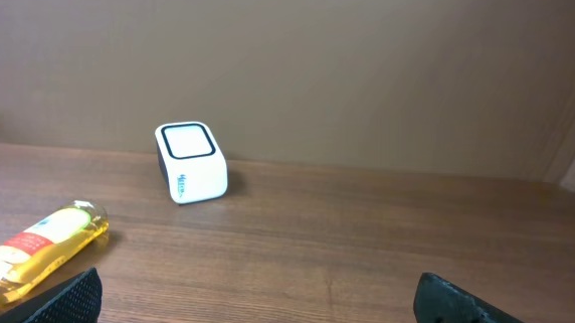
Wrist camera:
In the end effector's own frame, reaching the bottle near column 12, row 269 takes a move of 9.0 inches left, 5.4 inches down and 6.3 inches forward.
